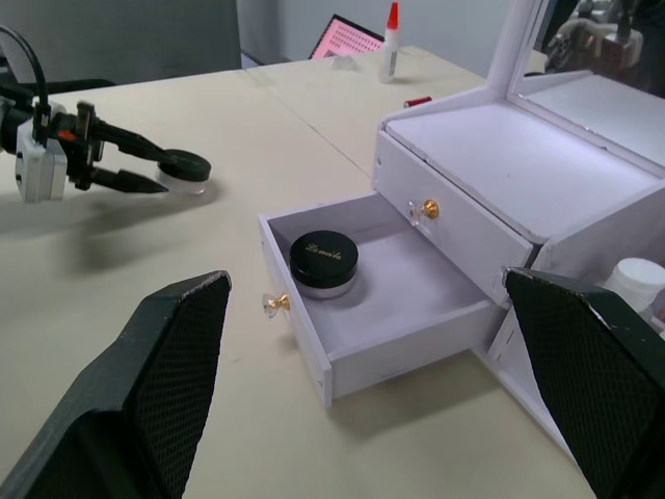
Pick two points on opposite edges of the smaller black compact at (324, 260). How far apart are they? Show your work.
Real span ≈ 5.4 cm
Opposite edges: (324, 231), (324, 298)
Span in the image = 298 - 231 = 67 px
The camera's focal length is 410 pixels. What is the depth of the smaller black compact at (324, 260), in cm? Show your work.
Distance from the camera = focal length * real span / span in the image = 410 * 5.4 / 67 = 33.0 cm
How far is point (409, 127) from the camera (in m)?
0.312
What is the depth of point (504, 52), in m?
0.336
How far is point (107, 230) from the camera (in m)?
0.388
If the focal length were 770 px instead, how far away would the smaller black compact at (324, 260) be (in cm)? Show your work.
Distance from the camera = focal length * real span / span in the image = 770 * 5.4 / 67 = 62.1 cm
